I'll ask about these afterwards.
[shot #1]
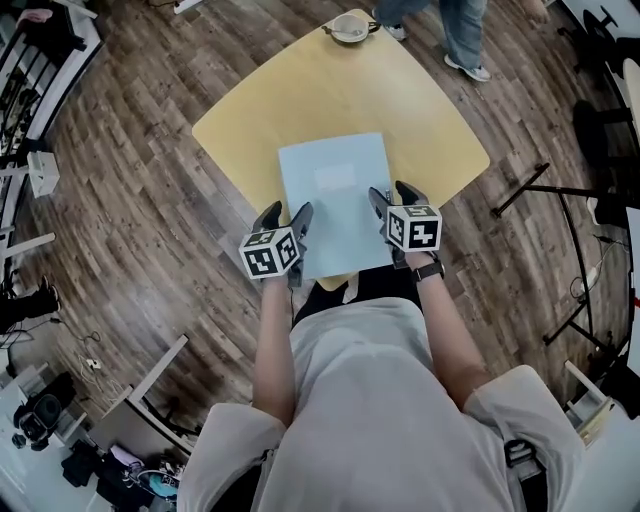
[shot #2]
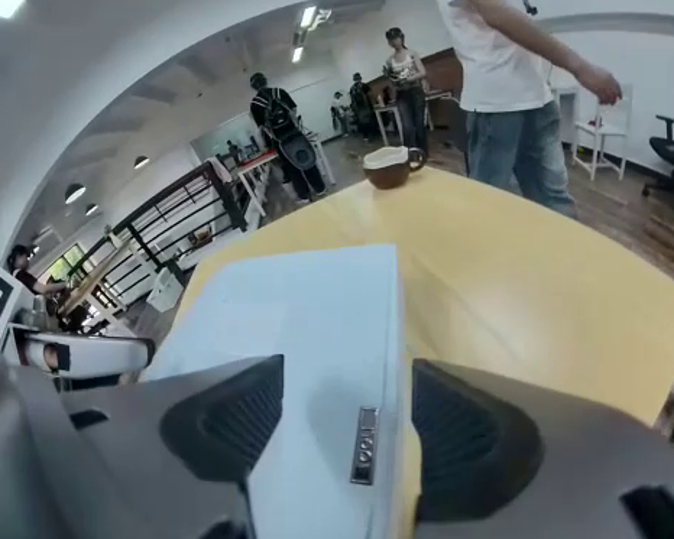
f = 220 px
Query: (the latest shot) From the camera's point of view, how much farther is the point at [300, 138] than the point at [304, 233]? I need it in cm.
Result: about 178.4 cm
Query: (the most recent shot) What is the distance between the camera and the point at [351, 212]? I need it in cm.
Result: about 44.9 cm
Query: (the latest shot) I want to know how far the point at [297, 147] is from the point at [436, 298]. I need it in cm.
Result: about 258.7 cm
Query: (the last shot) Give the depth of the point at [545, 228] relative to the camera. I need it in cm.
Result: about 22.1 cm
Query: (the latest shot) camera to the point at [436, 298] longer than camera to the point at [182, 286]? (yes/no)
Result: no
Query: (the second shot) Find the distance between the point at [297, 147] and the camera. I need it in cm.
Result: about 228.4 cm
